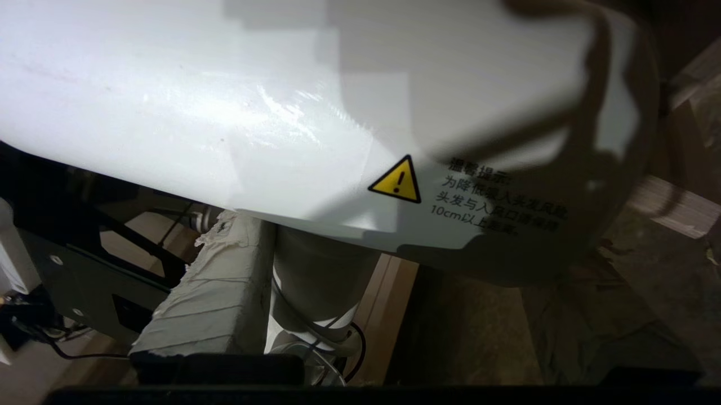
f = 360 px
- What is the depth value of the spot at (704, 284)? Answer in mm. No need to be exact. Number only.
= 282
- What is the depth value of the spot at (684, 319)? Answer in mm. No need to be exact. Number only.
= 287
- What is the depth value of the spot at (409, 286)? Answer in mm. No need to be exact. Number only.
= 853
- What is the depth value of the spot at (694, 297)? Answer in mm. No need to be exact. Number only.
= 286
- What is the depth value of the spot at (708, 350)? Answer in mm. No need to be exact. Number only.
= 260
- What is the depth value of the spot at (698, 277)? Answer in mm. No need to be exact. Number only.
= 291
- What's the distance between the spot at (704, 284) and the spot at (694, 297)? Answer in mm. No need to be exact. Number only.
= 13
